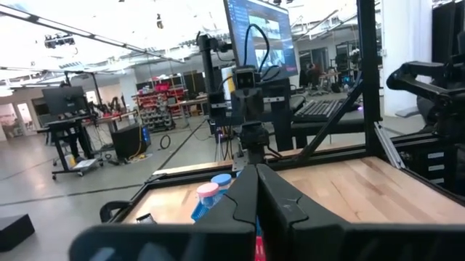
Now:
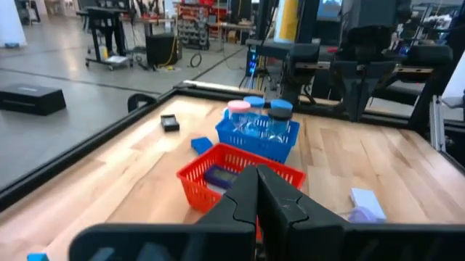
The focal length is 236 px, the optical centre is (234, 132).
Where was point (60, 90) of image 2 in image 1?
[26, 215]
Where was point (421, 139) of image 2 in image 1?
[383, 162]
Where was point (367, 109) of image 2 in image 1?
[327, 148]
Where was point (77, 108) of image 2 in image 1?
[48, 228]
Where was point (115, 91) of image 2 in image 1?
[88, 196]
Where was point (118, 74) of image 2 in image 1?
[89, 177]
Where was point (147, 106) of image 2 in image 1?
[121, 212]
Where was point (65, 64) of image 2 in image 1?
[30, 184]
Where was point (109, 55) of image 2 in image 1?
[76, 161]
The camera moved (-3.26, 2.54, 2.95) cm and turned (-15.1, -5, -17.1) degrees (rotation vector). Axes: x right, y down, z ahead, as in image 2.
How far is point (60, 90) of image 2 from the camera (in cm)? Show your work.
In image 1: (26, 215)
Lens distortion: small
With the camera's turn undone = (26, 215) rotated by (15.1, 5, 17.1) degrees = (59, 92)
Disparity in y = 92 - 90 = 2 px, too small to triangulate
Depth ≈ 251.8 cm
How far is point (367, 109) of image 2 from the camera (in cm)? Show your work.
In image 1: (327, 148)
Lens distortion: small
With the camera's turn undone = (327, 148) rotated by (15.1, 5, 17.1) degrees = (352, 117)
Disparity in x = 352 - 367 = -15 px
Pixels from centre = 352 - 234 = 118 px
Depth = (focal length · move right - pixels from centre · move ahead) / disparity = (236 · (-3.26) - 118 · 2.95) / (-15) = (-769.36 - 348.1) / (-15) = -1117.46 / (-15) = 74.5 cm
